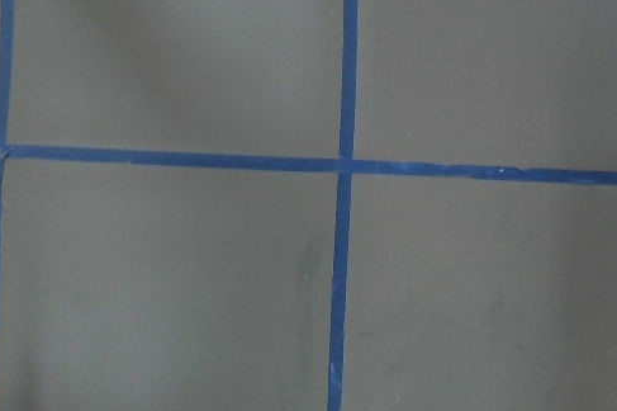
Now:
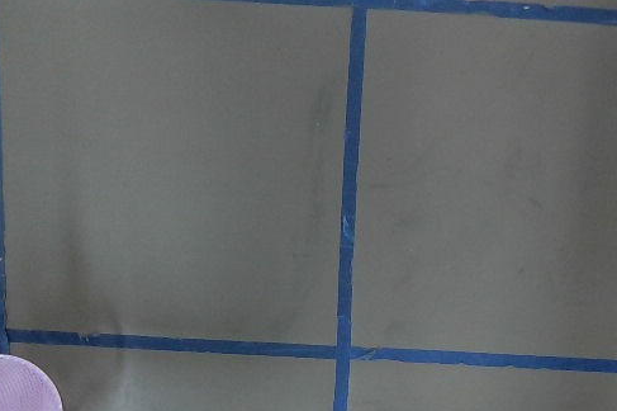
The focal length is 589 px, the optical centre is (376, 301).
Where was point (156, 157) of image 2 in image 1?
[148, 310]
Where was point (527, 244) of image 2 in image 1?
[514, 388]
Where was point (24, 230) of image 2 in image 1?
[13, 381]
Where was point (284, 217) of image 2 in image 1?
[272, 366]
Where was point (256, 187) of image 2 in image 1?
[245, 336]
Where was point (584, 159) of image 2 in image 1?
[565, 305]
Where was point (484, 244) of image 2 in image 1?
[471, 389]
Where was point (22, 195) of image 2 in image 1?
[13, 348]
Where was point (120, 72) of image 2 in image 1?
[117, 231]
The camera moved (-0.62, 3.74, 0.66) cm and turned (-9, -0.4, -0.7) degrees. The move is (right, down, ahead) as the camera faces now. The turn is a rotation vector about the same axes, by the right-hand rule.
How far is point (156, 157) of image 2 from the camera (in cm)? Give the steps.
In image 1: (148, 310)
Lens distortion: small
Corrected for the turn = (148, 310) rotated by (9, 0.4, 0.7) degrees = (151, 214)
Disparity in y = 214 - 157 = 57 px
Pixels from centre = 214 - 301 = -87 px
Depth = (focal length * move down - pixels from centre * move ahead) / disparity = (589 * 3.74 - (-87) * 0.66) / 57 = (2202.86 - (-57.42)) / 57 = 2260.28 / 57 = 39.7 cm
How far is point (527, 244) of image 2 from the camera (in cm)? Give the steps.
In image 1: (514, 388)
Lens distortion: small
Corrected for the turn = (514, 388) rotated by (9, 0.4, 0.7) degrees = (516, 297)
Disparity in y = 297 - 244 = 53 px
Pixels from centre = 297 - 301 = -4 px
Depth = (focal length * move down - pixels from centre * move ahead) / disparity = (589 * 3.74 - (-4) * 0.66) / 53 = (2202.86 - (-2.64)) / 53 = 2205.5 / 53 = 41.6 cm
